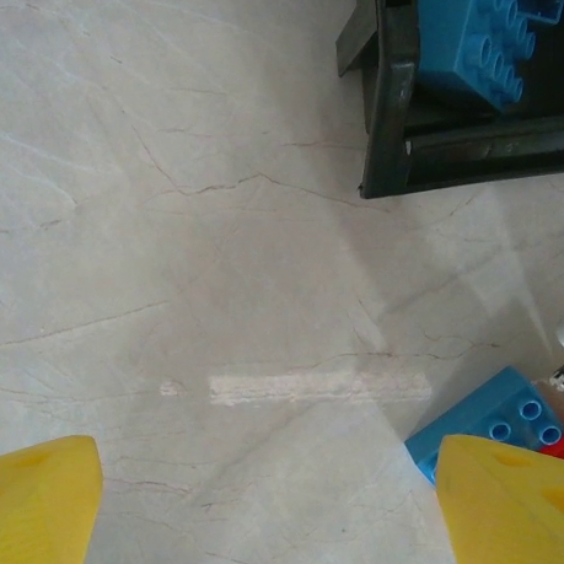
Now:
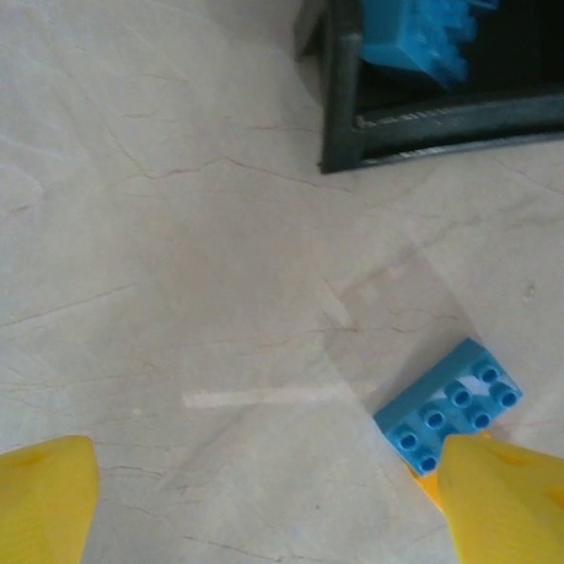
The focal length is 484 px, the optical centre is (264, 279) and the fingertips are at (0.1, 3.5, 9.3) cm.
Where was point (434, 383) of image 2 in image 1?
[470, 412]
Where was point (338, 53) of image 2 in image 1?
[390, 77]
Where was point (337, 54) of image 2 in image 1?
[388, 78]
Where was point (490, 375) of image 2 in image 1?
[531, 408]
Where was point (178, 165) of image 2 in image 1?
[213, 181]
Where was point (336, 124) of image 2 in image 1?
[382, 147]
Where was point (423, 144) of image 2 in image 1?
[473, 168]
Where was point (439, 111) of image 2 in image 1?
[492, 135]
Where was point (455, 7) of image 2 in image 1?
[513, 24]
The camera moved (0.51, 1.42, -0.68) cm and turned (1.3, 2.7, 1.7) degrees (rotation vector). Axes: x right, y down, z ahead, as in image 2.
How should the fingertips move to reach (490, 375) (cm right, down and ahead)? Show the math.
In image 1: (531, 408)
Lens distortion: small
Corrected for the turn = (531, 408) rotated by (-1.3, -2.7, -1.7) degrees = (507, 409)
Shift in y = 409 − 375 = 34 px
Pixels from centre = 409 − 279 = 130 px
Depth = (focal length × move down − pixels from centre × move ahead) / shift = (484 × 1.42 − 130 × (-0.68)) / 34 = (687.28 − (-88.4)) / 34 = 775.68 / 34 = 22.8 cm
Right of the camera ≈ 10.8 cm
Down from the camera ≈ 4.6 cm
From the fingertips = (right, down, depth) − fingertips = (10.8, 4.6, 22.8) − (0.1, 3.5, 9.3) = (10.7, 1.1, 13.5) cm
Would closing now pinch that exact spot? no
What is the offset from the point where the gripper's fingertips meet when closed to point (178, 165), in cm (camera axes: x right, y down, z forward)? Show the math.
In image 1: (213, 181)
Lens distortion: small
Corrected for the turn = (213, 181) rotated by (-1.3, -2.7, -1.7) degrees = (187, 194)
Shift in y = 194 − 165 = 29 px
Pixels from centre = 194 − 279 = -85 px
Depth = (focal length × move down − pixels from centre × move ahead) / shift = (484 × 1.42 − (-85) × (-0.68)) / 29 = (687.28 − 57.8) / 29 = 629.48 / 29 = 21.7 cm
Right of the camera = (x − centre x) × depth / focal length = (178 − 264) × 21.7 / 484 = -3.9 cm
Down from the camera = (y − centre y) × depth / focal length = (165 − 279) × 21.7 / 484 = -5.1 cm
From the fingertips = (right, down, depth) − fingertips = (-3.9, -5.1, 21.7) − (0.1, 3.5, 9.3) = (-4.0, -8.6, 12.4) cm
Would closing now pinch that exact spot? no
